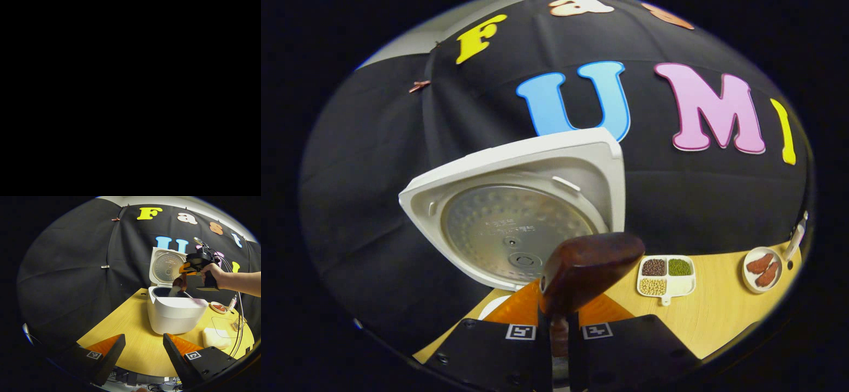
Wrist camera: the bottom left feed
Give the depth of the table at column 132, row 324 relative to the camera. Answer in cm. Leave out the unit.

41.1

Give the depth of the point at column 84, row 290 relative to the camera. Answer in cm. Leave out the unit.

72.6

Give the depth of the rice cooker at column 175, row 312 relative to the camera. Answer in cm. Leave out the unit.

25.6

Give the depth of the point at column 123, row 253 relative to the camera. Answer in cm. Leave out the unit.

85.7

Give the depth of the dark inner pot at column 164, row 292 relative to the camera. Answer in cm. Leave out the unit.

51.0

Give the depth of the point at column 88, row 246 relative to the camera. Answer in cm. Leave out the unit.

60.1

